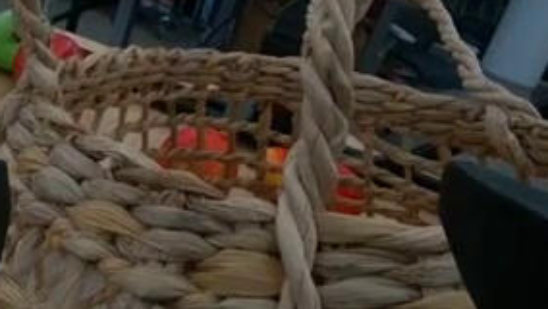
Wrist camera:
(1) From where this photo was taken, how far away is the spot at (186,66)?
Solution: 13.4 in.
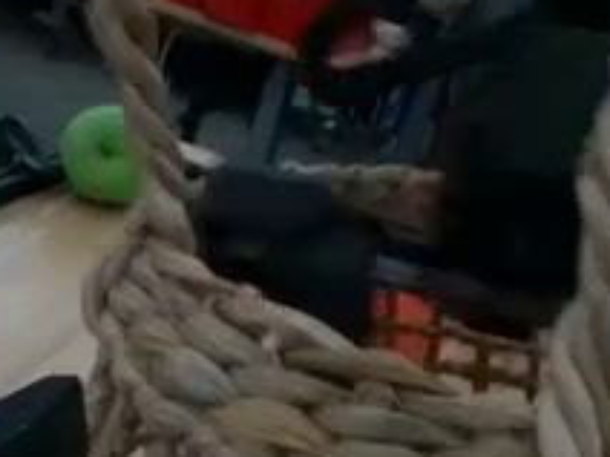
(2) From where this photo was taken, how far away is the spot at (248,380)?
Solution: 6.3 in.
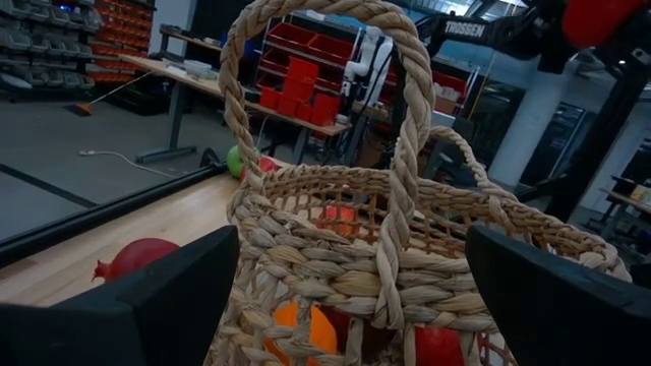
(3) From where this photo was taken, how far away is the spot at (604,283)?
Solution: 2.6 in.
